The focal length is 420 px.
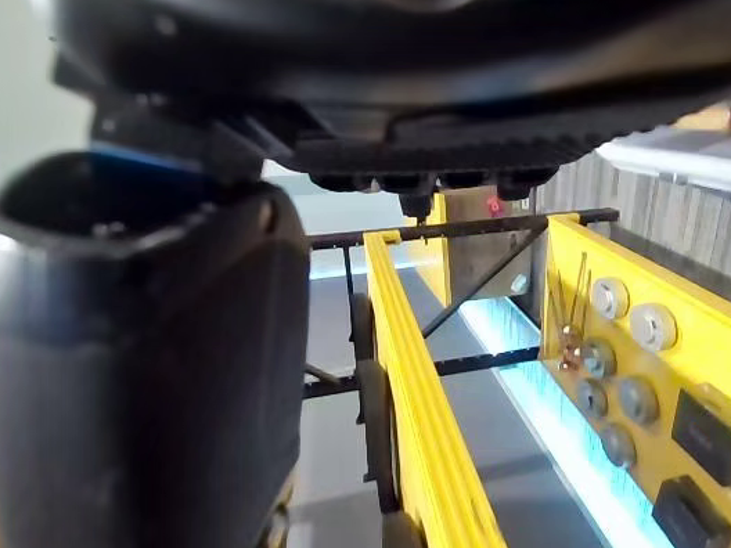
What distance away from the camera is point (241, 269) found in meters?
0.065

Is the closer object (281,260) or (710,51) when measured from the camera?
(710,51)

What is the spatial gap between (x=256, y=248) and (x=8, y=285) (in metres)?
0.030

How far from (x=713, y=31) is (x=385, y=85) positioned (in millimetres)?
39

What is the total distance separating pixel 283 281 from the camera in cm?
7.6

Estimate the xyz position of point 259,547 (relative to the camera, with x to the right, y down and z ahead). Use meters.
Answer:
(-0.019, 0.051, 0.079)

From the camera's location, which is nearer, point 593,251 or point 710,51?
point 710,51

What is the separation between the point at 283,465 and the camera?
8.4cm

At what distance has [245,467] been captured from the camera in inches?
2.82

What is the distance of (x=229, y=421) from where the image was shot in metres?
0.066

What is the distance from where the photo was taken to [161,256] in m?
0.051

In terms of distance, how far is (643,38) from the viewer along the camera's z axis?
0.046 metres

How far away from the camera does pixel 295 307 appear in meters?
0.082

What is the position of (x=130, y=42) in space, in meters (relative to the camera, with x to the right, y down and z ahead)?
(-0.028, -0.028, 0.052)

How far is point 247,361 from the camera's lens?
0.069m

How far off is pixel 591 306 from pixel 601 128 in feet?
3.265

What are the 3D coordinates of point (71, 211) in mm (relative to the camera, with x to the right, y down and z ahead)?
(-37, -8, 56)

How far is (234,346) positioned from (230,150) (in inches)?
1.17

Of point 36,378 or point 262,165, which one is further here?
point 262,165

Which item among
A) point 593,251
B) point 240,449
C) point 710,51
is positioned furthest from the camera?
point 593,251

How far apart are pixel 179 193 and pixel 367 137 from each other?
0.094 ft

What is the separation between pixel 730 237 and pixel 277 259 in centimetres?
103.1

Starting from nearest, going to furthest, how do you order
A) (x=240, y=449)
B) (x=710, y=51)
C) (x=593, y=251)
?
1. (x=710, y=51)
2. (x=240, y=449)
3. (x=593, y=251)
